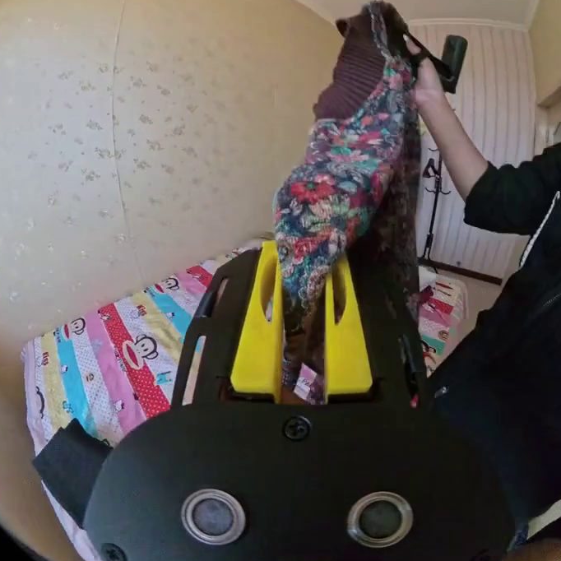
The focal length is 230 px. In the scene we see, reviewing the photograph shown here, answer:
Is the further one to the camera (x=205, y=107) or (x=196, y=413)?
(x=205, y=107)

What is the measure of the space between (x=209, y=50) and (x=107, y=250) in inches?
60.71

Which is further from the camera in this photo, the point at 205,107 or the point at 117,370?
the point at 205,107

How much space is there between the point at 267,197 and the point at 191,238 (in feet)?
2.42

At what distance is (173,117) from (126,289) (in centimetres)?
113.8

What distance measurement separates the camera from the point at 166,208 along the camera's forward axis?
4.516ft

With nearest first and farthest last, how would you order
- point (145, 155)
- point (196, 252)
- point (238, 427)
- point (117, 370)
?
1. point (238, 427)
2. point (117, 370)
3. point (145, 155)
4. point (196, 252)

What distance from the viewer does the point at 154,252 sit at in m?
1.41

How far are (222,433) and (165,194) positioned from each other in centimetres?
159.1

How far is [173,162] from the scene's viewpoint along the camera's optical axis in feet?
4.26

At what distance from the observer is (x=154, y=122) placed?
3.665 feet

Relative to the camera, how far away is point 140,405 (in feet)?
2.18

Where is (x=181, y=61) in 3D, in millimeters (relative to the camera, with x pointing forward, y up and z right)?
(1027, 1414, -731)

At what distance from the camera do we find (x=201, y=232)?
5.231 feet

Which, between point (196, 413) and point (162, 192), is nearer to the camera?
point (196, 413)

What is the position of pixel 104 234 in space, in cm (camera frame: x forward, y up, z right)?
(114.8, 23.5, -105.2)

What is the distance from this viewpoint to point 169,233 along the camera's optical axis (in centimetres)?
144.3

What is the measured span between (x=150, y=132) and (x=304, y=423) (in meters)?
1.64

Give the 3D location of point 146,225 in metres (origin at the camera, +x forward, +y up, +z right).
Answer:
(1.321, 0.318, -0.857)

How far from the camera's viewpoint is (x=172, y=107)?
1.15m

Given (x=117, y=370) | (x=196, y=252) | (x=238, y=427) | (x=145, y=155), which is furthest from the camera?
(x=196, y=252)

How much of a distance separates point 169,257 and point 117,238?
38.1 centimetres

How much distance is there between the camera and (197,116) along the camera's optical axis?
128.4cm
